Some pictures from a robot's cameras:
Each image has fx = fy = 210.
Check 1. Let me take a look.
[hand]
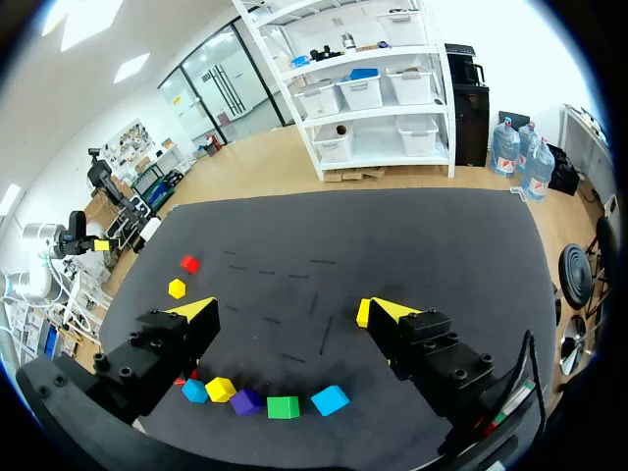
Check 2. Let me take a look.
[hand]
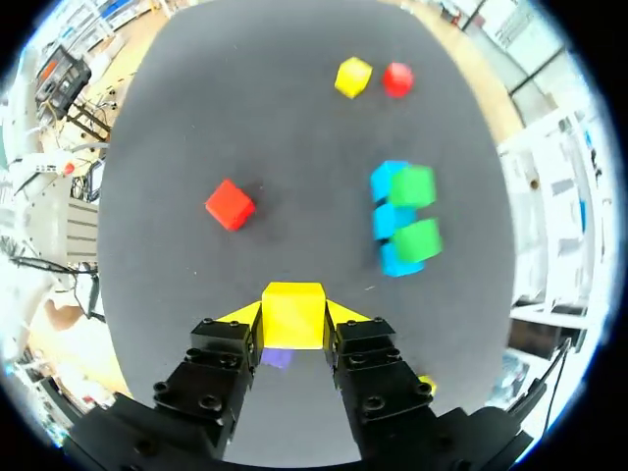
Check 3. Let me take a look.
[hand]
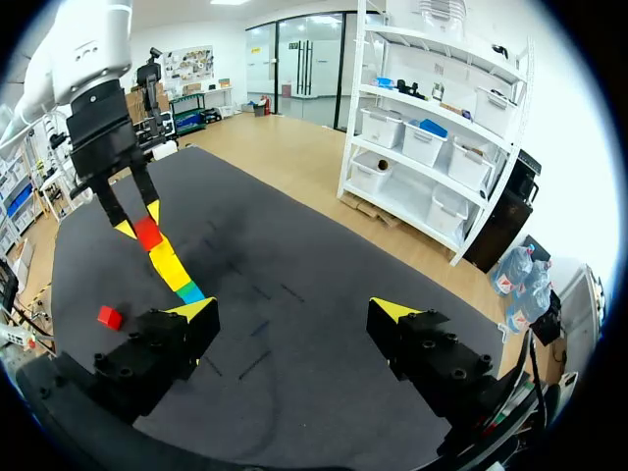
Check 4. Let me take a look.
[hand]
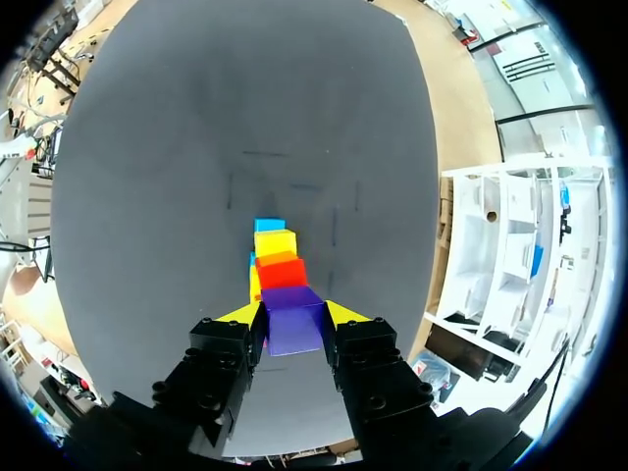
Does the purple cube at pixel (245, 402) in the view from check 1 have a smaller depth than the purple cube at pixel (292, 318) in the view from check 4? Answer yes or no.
No
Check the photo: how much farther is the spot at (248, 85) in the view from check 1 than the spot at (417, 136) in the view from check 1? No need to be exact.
5 ft
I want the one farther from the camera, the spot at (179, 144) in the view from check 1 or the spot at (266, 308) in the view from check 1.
The spot at (179, 144) in the view from check 1
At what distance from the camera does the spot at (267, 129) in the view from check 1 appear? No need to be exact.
10 ft
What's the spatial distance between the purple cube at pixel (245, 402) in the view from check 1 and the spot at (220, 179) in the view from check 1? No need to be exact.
9 ft
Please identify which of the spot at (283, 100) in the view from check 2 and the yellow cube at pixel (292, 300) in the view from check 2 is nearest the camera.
The yellow cube at pixel (292, 300) in the view from check 2
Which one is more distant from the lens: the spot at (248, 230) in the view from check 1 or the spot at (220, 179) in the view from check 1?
The spot at (220, 179) in the view from check 1
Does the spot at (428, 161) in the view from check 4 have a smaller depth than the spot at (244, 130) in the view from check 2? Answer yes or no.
No
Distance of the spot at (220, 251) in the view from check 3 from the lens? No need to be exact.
1 ft
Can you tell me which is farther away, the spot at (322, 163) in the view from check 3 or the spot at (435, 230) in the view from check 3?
The spot at (322, 163) in the view from check 3
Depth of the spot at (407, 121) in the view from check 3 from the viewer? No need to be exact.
4 ft
